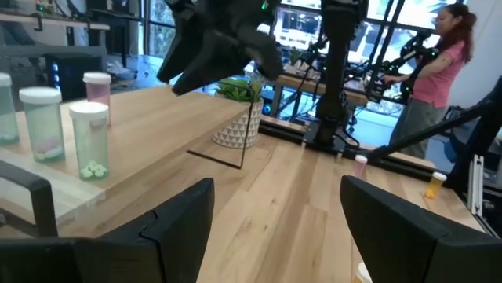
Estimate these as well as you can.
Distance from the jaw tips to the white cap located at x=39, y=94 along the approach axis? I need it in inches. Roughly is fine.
about 4 in
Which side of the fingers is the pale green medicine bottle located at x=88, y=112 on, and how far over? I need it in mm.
left by 136 mm
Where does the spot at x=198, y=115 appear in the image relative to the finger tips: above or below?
above
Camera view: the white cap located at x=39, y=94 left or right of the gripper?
left
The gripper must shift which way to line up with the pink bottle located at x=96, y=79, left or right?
left
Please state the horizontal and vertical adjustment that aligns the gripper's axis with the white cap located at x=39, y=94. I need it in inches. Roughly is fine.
left by 7 in, up by 1 in
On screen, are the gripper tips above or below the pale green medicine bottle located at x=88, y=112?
below
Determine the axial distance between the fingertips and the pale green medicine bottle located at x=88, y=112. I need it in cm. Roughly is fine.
about 9 cm
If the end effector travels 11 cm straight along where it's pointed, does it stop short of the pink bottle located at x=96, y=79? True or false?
true
